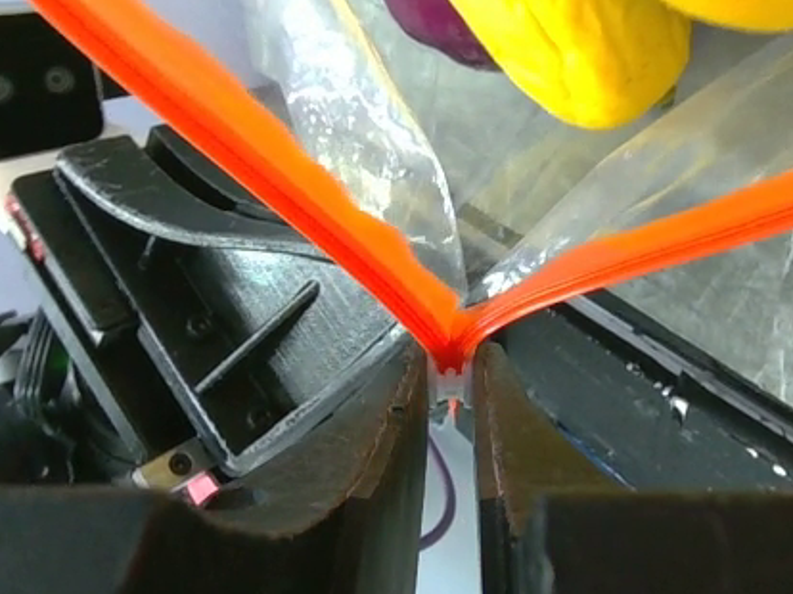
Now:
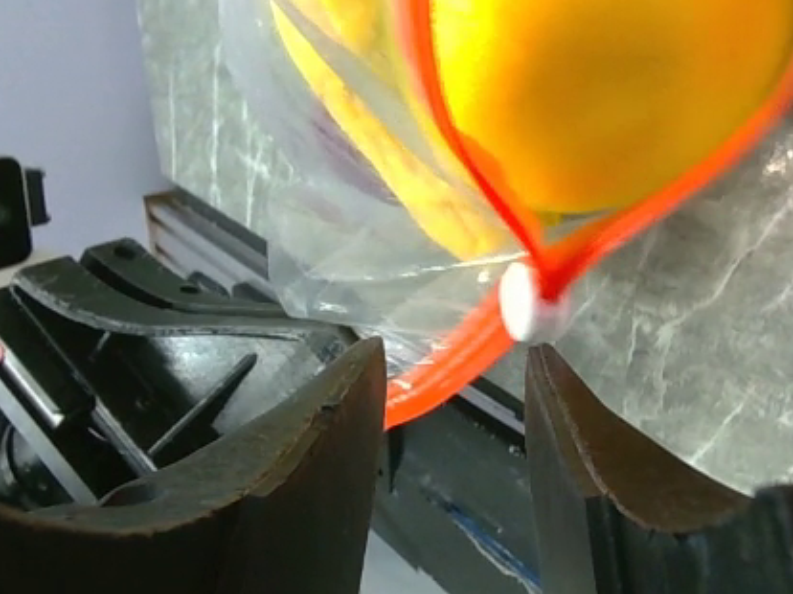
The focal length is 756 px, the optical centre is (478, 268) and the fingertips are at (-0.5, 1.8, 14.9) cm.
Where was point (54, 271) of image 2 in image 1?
[104, 153]
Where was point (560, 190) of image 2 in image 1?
[760, 7]
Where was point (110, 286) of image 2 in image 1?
[170, 176]
